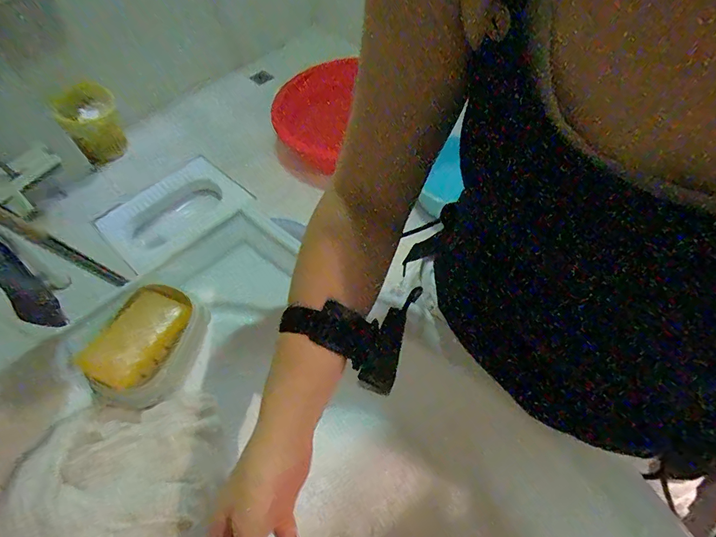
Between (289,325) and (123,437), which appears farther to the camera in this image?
(123,437)

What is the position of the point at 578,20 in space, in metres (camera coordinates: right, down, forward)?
(0.168, -0.189, 0.318)

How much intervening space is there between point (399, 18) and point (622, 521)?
1.617 feet

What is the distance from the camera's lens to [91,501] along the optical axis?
338mm

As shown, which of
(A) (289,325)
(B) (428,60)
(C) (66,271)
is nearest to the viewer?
(B) (428,60)

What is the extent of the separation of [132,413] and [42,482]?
3.20 inches

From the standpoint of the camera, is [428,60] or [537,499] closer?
[428,60]

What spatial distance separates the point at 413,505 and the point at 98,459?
0.32 meters

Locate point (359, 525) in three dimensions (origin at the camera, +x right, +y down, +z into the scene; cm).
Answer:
(0.2, 27.2, 44.0)

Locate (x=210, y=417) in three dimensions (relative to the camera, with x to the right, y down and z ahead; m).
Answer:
(-0.151, 0.151, 0.424)

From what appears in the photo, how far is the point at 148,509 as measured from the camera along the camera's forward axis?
35.0 cm

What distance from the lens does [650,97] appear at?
13.15 inches

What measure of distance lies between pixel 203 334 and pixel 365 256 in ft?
0.75

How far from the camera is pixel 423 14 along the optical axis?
0.911ft

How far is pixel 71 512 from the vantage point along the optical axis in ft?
1.08

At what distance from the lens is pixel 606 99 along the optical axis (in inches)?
13.52

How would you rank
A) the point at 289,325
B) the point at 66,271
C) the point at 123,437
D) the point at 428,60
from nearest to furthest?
the point at 428,60 < the point at 289,325 < the point at 123,437 < the point at 66,271

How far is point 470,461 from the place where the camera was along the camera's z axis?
1.523ft

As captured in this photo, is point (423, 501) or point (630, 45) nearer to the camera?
point (630, 45)

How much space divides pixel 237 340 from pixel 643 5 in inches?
18.55

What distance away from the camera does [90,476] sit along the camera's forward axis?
354 mm

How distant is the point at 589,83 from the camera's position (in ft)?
1.11

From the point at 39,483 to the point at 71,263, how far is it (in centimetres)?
20.0
